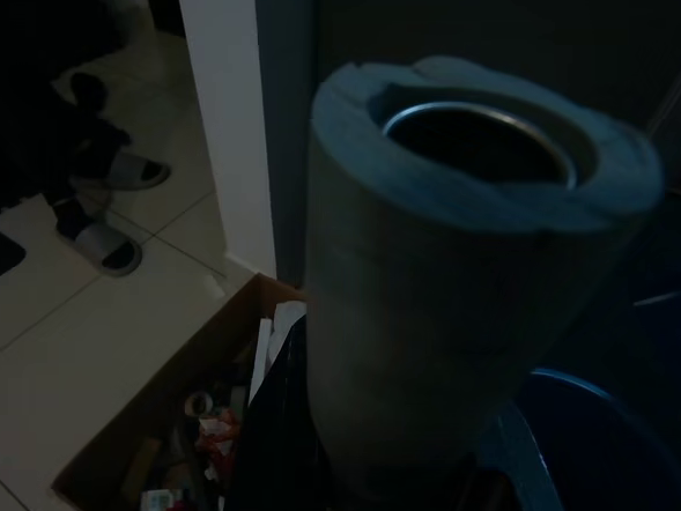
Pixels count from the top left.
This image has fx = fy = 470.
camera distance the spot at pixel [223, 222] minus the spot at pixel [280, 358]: 906mm.
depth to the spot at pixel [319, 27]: 698mm.
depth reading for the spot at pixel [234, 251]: 1043mm.
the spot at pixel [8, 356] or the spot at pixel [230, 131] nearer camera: The spot at pixel [230, 131].
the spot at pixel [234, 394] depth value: 864mm.
